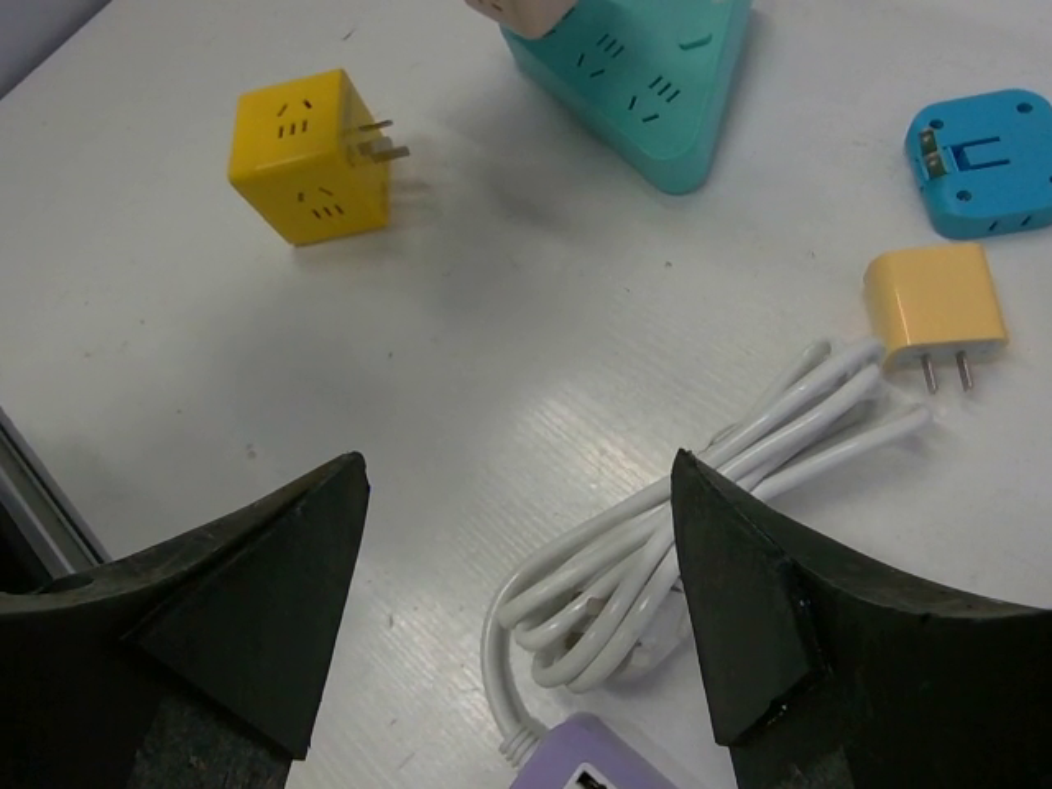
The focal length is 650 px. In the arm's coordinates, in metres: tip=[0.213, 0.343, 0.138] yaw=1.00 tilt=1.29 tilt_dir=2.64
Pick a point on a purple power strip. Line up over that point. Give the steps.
Purple power strip: pixel (582, 755)
Going straight down, the gripper lands at: (591, 544)
Offset right in the image ≈ -0.004 m
Offset up in the image ≈ -0.069 m
Image right, in the arm's axes = (cos(yaw), sin(yaw)) = (cos(1.00), sin(1.00)) = (0.540, 0.841)
Image up, in the arm's axes = (-sin(yaw), cos(yaw)) = (-0.841, 0.540)
Move = offset right * image right + offset up * image up = -0.004 * (0.540, 0.841) + (-0.069) * (-0.841, 0.540) = (0.056, -0.041) m
New position = tip + move = (0.213, 0.343) + (0.056, -0.041) = (0.269, 0.302) m
Length of the move = sqrt(0.056^2 + (-0.041)^2) = 0.069 m
Lined up before the move (within 0.02 m)? 0.069 >= 0.02, so no
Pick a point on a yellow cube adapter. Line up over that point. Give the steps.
Yellow cube adapter: pixel (313, 155)
Going straight down, the gripper lands at: (591, 544)
Offset right in the image ≈ -0.122 m
Offset up in the image ≈ 0.179 m
Image right, in the arm's axes = (cos(yaw), sin(yaw)) = (cos(1.00), sin(1.00)) = (0.540, 0.841)
Image up, in the arm's axes = (-sin(yaw), cos(yaw)) = (-0.841, 0.540)
Move = offset right * image right + offset up * image up = -0.122 * (0.540, 0.841) + 0.179 * (-0.841, 0.540) = (-0.216, -0.006) m
New position = tip + move = (0.213, 0.343) + (-0.216, -0.006) = (-0.003, 0.337) m
Length of the move = sqrt((-0.216)^2 + (-0.006)^2) = 0.216 m
Lined up before the move (within 0.02 m)? 0.216 >= 0.02, so no
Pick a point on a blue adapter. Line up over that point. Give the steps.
Blue adapter: pixel (977, 148)
Going straight down, the gripper lands at: (591, 544)
Offset right in the image ≈ 0.172 m
Offset up in the image ≈ 0.166 m
Image right, in the arm's axes = (cos(yaw), sin(yaw)) = (cos(1.00), sin(1.00)) = (0.540, 0.841)
Image up, in the arm's axes = (-sin(yaw), cos(yaw)) = (-0.841, 0.540)
Move = offset right * image right + offset up * image up = 0.172 * (0.540, 0.841) + 0.166 * (-0.841, 0.540) = (-0.047, 0.234) m
New position = tip + move = (0.213, 0.343) + (-0.047, 0.234) = (0.166, 0.577) m
Length of the move = sqrt((-0.047)^2 + 0.234^2) = 0.239 m
Lined up before the move (within 0.02 m)? 0.239 >= 0.02, so no
